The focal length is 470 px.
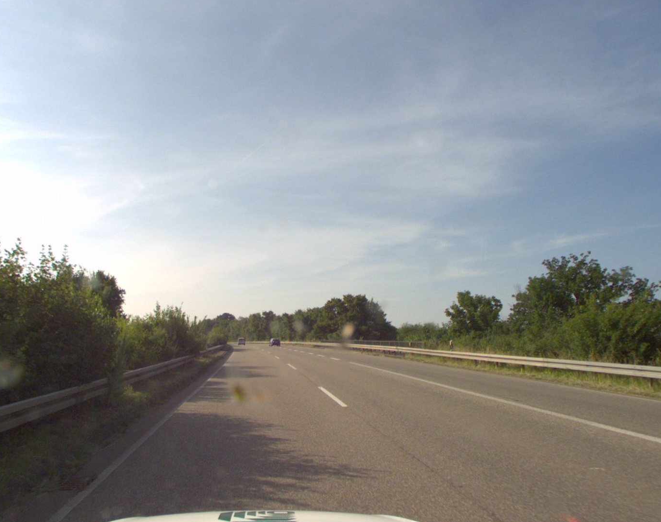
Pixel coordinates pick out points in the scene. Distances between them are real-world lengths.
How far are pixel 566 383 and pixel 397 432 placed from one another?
36.4 feet

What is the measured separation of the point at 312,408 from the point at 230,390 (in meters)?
4.36

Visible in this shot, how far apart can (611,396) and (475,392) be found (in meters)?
3.33

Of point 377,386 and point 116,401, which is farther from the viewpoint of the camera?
point 377,386

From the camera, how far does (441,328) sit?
1685 inches

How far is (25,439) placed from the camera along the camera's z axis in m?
5.24

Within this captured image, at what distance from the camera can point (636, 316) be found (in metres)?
21.1

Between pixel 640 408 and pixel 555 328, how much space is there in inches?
595

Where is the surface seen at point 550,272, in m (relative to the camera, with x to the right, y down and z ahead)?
(13.82, 1.00, 33.49)

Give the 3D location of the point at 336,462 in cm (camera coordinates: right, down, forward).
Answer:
(6, 245, 555)

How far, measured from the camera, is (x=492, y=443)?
674 cm

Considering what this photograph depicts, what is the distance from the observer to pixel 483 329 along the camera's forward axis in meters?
36.7

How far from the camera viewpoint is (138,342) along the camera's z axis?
39.8 feet

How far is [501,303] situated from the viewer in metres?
37.5

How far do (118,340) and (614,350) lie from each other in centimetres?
1903

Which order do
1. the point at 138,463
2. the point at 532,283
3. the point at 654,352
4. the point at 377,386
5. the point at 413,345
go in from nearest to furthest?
the point at 138,463, the point at 377,386, the point at 654,352, the point at 532,283, the point at 413,345

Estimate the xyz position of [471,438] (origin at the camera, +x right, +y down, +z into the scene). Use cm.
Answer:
(202, 261, 705)

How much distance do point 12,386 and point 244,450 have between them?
299 cm

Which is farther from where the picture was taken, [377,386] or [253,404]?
[377,386]

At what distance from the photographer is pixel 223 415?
8618 millimetres

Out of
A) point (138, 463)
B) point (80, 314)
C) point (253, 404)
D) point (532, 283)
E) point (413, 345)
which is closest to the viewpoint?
point (138, 463)

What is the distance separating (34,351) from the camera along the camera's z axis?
5.39 meters

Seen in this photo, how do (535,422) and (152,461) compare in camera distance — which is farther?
(535,422)
